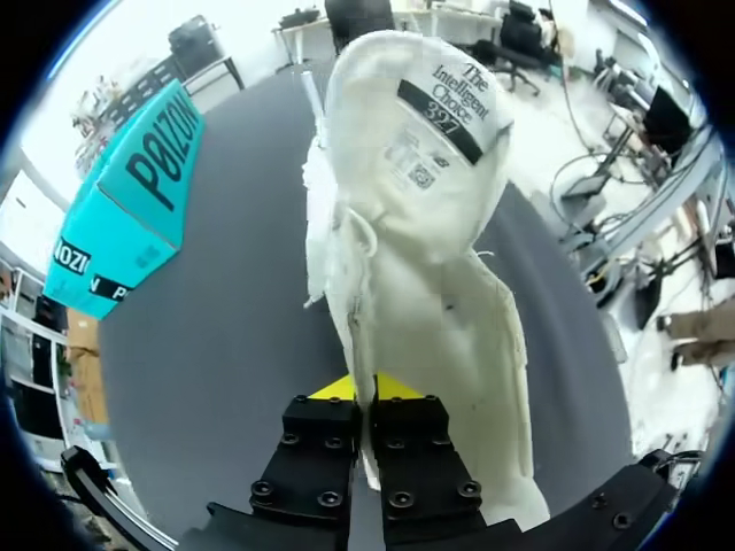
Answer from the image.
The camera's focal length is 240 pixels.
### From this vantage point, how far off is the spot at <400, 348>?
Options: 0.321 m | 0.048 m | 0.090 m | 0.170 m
0.170 m

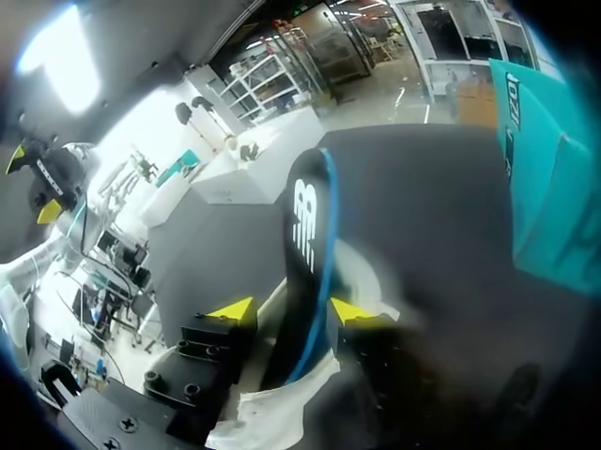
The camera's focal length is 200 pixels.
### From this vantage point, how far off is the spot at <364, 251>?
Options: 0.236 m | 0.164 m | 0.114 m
0.236 m

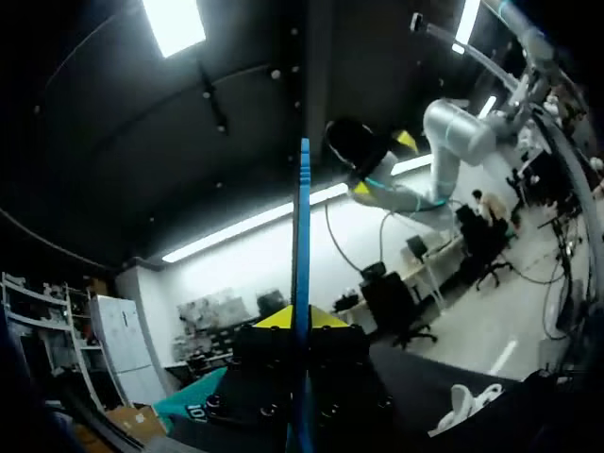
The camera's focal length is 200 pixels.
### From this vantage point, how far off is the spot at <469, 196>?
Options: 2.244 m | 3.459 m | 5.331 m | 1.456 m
3.459 m

